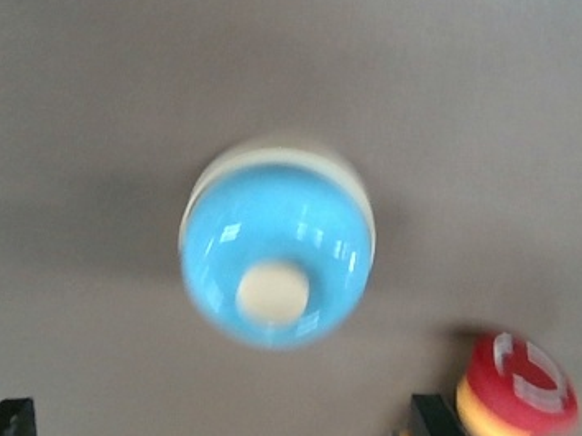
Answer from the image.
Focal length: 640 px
1. Range to the point at (275, 245)?
17.8 centimeters
2. Range to the point at (209, 69)?
19.4 centimeters
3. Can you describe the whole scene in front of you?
I'm looking at a plain greyish surface with a glossy, rounded blue object with a cream rim and a cream round knob near the middle. At the lower right is a red-topped object with a yellow lower part and pale markings, next to something dark. Another dark piece shows at the lower left edge, and the picture is a little blurry.
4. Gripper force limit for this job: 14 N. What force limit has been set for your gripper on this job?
My gripper force limit for this job is 14 N.
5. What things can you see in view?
I can see a blue domed object with a cream knob and rim, a red and yellow object with pale markings, and dark pieces near the bottom edge, all against a greyish surface.
6. Estimate the distance between the camera and the point at (319, 83).
19.5 centimeters
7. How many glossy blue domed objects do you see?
I see one glossy blue domed object.
